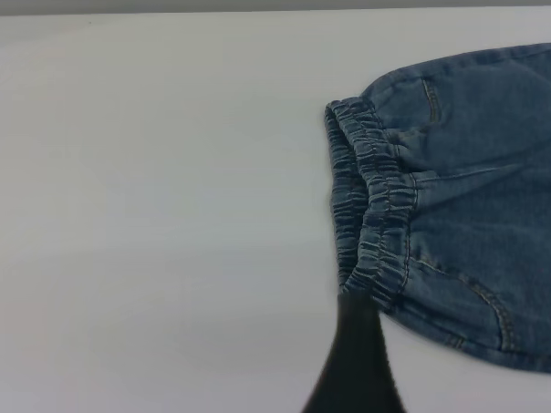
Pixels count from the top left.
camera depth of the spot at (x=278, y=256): 49.0 centimeters
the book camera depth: not in this picture
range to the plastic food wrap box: not in frame
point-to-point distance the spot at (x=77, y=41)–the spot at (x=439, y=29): 42.5 centimeters
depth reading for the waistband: 49.3 centimeters
